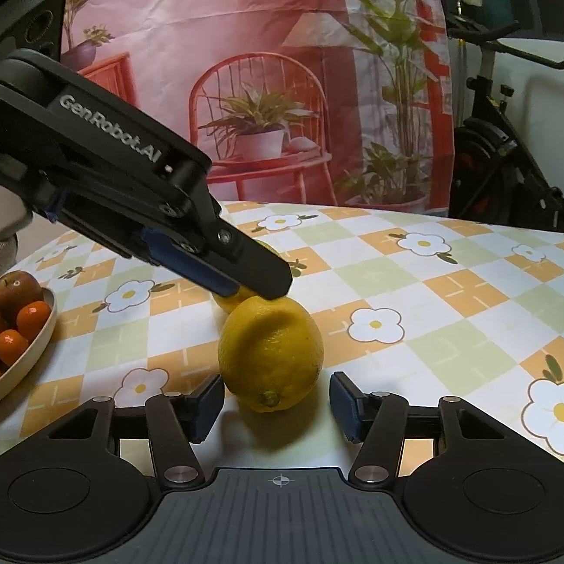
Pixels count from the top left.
[request] Suppose something hits the red apple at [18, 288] on the side next to the lemon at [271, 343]. Does the red apple move left or right in the image?
[reply] left
[request] After rotating the image a quarter turn to the right, would the red apple sit above or below the lemon?
[reply] above
[request] If a curtain were drawn across the photo starting from the right edge, would the beige plate at [21, 368] be hidden before the centre is?
[reply] no
[request] If the beige plate at [21, 368] gets towed away from the middle of the image, which side goes first, left or right?
[reply] left
